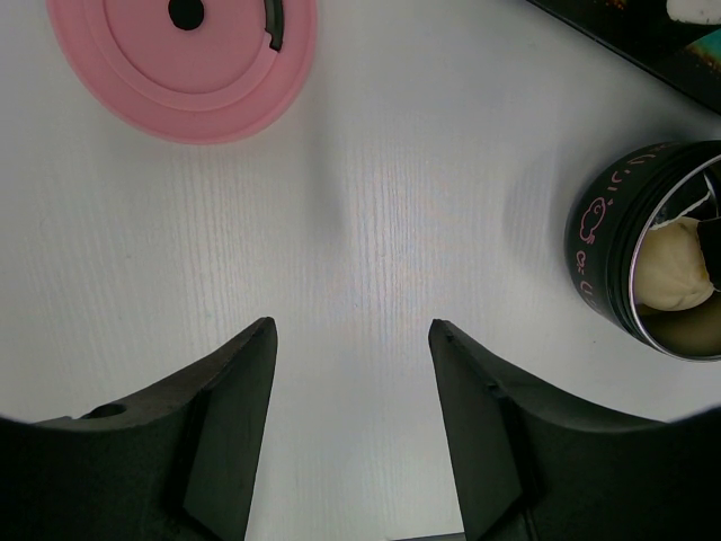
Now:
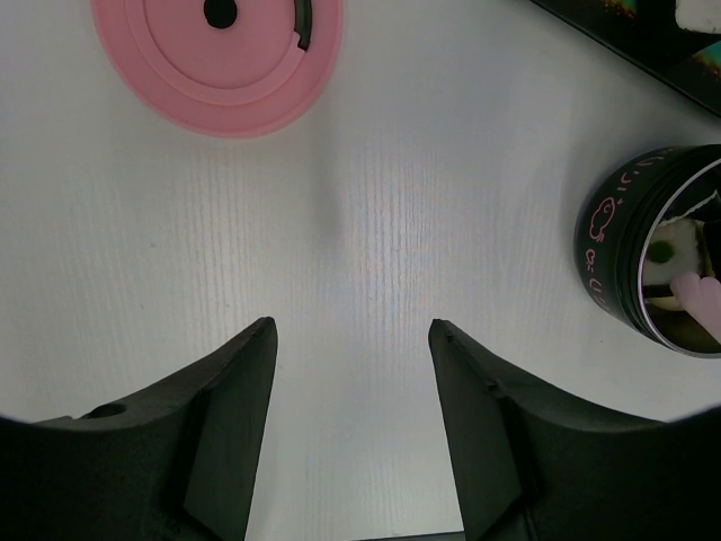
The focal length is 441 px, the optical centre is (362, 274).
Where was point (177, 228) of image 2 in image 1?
[153, 238]
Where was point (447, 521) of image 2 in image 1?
[440, 523]
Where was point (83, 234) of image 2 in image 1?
[56, 247]
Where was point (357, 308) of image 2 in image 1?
[342, 315]
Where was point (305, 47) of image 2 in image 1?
[278, 48]
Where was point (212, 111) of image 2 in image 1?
[182, 117]
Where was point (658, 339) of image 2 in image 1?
[649, 342]
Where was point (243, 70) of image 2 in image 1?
[214, 73]
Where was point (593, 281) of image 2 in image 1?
[583, 283]
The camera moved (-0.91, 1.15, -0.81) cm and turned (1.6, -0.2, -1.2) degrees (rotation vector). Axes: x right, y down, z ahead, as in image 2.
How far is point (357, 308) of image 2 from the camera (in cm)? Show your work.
Match in image 1: (342, 315)
Lens distortion: small
Corrected for the turn = (342, 315) rotated by (-1.6, 0.2, 1.2) degrees = (342, 327)
Shift in y = 327 − 308 = 19 px
Pixels from centre = 327 − 274 = 53 px
Depth = (focal length × move down − pixels from centre × move ahead) ÷ shift = (441 × 1.15 − 53 × (-0.81)) ÷ 19 = (507.15 − (-42.93)) ÷ 19 = 550.08 ÷ 19 = 29.0 cm
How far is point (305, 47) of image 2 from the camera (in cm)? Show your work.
Match in image 1: (278, 48)
Lens distortion: small
Corrected for the turn = (278, 48) rotated by (-1.6, 0.2, 1.2) degrees = (285, 62)
Shift in x = 285 − 305 = -20 px
Pixels from centre = 285 − 362 = -77 px
Depth = (focal length × move right − pixels from centre × move ahead) ÷ shift = (441 × (-0.91) − (-77) × (-0.81)) ÷ (-20) = (-401.31 − 62.37) ÷ (-20) = -463.68 ÷ (-20) = 23.2 cm
